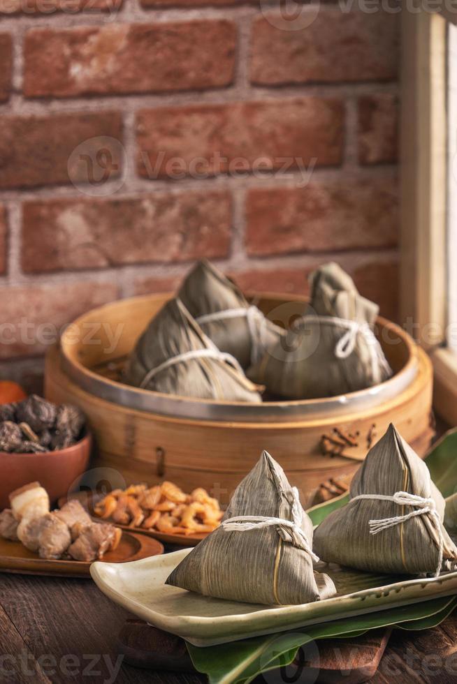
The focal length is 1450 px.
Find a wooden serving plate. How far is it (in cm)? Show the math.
Pixel: (137, 530)
Edge pixels: (61, 497), (196, 546)
Apparent size = √((196 - 61)² + (546 - 497)²) = 144 px
True size ≈ 9.1 cm
Depth = focal length × true size / apparent size = 1450 × 9.1 / 144 = 91.6 cm
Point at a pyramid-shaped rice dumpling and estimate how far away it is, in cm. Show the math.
Pixel: (257, 546)
Edge pixels: (222, 597), (296, 491)
Apparent size = √((296 - 222)² + (597 - 491)²) = 129 px
True size ≈ 7.2 cm
Depth = focal length × true size / apparent size = 1450 × 7.2 / 129 = 80.9 cm
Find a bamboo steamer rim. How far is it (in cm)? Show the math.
Pixel: (230, 407)
Edge pixels: (63, 368), (407, 387)
Apparent size = √((407 - 63)² + (387 - 368)²) = 345 px
True size ≈ 22.9 cm
Depth = focal length × true size / apparent size = 1450 × 22.9 / 345 = 96.2 cm
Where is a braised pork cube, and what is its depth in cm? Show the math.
Pixel: (94, 541)
Edge pixels: (70, 555), (119, 529)
Apparent size = √((119 - 70)² + (555 - 529)²) = 55 px
True size ≈ 3.4 cm
Depth = focal length × true size / apparent size = 1450 × 3.4 / 55 = 89.6 cm
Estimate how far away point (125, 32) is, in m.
1.118
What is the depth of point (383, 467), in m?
0.835
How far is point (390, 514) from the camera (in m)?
0.824
